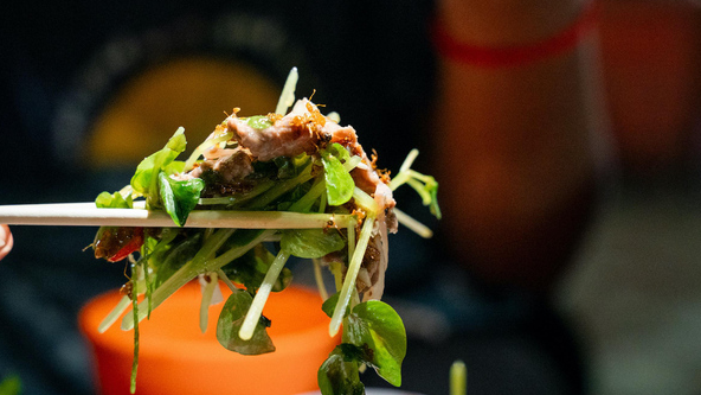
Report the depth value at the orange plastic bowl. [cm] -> That's 44.6 centimeters.
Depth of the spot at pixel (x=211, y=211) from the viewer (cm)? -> Its depth is about 35.0 centimeters.
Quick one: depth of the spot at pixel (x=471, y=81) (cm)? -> 66.1 centimeters.
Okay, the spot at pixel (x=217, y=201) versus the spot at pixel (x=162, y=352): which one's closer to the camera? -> The spot at pixel (x=217, y=201), it seems.
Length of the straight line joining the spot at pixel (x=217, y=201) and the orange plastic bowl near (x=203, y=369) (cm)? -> It's about 12.2 centimeters.
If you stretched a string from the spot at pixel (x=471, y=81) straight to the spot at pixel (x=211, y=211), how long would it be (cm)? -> Best guess: 35.6 centimeters.
